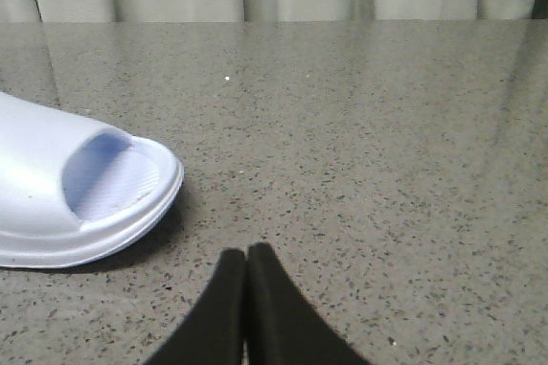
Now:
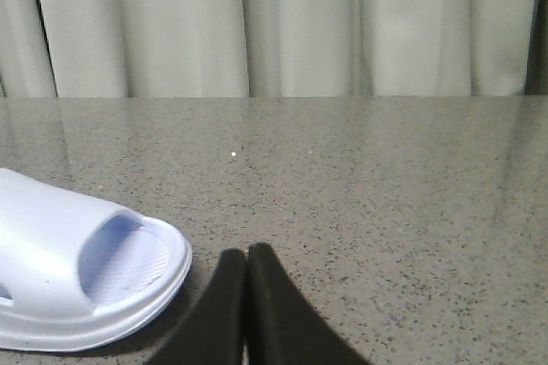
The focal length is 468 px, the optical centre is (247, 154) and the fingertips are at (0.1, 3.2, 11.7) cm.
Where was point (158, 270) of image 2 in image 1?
[148, 188]
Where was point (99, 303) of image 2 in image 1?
[86, 219]
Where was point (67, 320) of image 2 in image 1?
[53, 236]
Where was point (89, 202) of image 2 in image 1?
[72, 119]
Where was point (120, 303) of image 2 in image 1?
[108, 218]
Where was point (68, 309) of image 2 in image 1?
[53, 225]
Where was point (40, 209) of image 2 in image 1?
[19, 124]
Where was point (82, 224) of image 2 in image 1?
[65, 141]
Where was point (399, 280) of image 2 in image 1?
[397, 198]
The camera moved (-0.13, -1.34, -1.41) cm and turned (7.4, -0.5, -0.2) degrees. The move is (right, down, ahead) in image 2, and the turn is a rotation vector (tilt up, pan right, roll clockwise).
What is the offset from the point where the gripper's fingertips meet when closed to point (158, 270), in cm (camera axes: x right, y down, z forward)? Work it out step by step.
Same point in image 1: (148, 188)
Lens distortion: small
With the camera's turn undone = (148, 188) rotated by (-7.4, 0.5, 0.2) degrees = (150, 249)
Disparity in y = 249 - 270 = -21 px
Pixels from centre = 249 - 154 = 95 px
Depth = (focal length · move down - pixels from centre · move ahead) / disparity = (468 · (-1.34) - 95 · (-1.41)) / (-21) = (-627.12 - (-133.95)) / (-21) = -493.17 / (-21) = 23.5 cm
Right of the camera = (x - centre x) · depth / focal length = (158 - 247) · 23.5 / 468 = -4.5 cm
Down from the camera = (y - centre y) · depth / focal length = (270 - 154) · 23.5 / 468 = 5.8 cm
Offset = (right, down, depth) - fingertips = (-4.5, 5.8, 23.5) - (0.1, 3.2, 11.7) = (-4.6, 2.6, 11.8) cm
Between the fingers? no
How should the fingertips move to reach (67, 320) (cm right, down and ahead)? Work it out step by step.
Same point in image 1: (53, 236)
Lens distortion: small
With the camera's turn undone = (53, 236) rotated by (-7.4, 0.5, 0.2) degrees = (51, 299)
Disparity in y = 299 - 320 = -21 px
Pixels from centre = 299 - 154 = 145 px
Depth = (focal length · move down - pixels from centre · move ahead) / disparity = (468 · (-1.34) - 145 · (-1.41)) / (-21) = (-627.12 - (-204.45)) / (-21) = -422.67 / (-21) = 20.1 cm
Right of the camera = (x - centre x) · depth / focal length = (67 - 247) · 20.1 / 468 = -7.7 cm
Down from the camera = (y - centre y) · depth / focal length = (320 - 154) · 20.1 / 468 = 7.1 cm
Offset = (right, down, depth) - fingertips = (-7.7, 7.1, 20.1) - (0.1, 3.2, 11.7) = (-7.8, 3.9, 8.4) cm
Between the fingers? no
